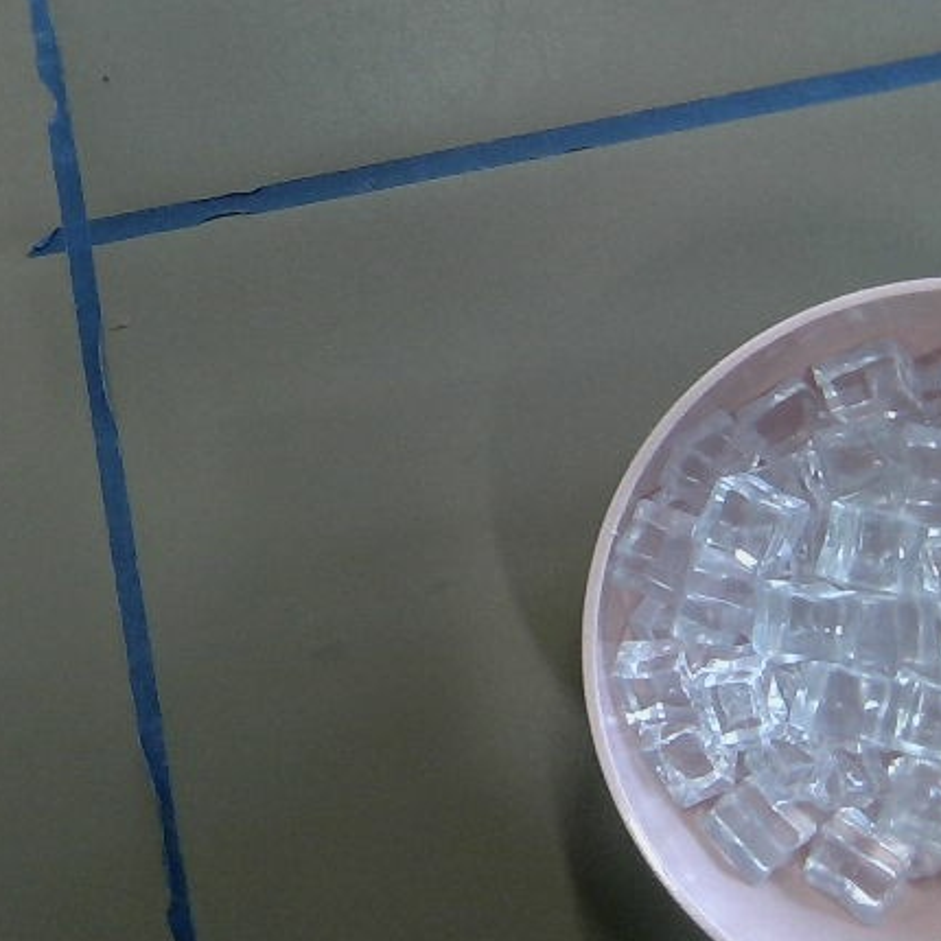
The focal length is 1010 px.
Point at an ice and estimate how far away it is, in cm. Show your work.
Position in the image: (856, 865)
Edge pixels: (836, 897), (883, 832)
Size in the image = sqrt((883 - 836)^2 + (897 - 832)^2) = 80 px
Actual size: about 2.5 cm
Distance from the camera = focal length * actual size / size in the image = 1010 * 2.5 / 80 = 31.6 cm
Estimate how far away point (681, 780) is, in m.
0.314
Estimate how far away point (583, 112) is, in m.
0.375
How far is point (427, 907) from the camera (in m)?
0.368
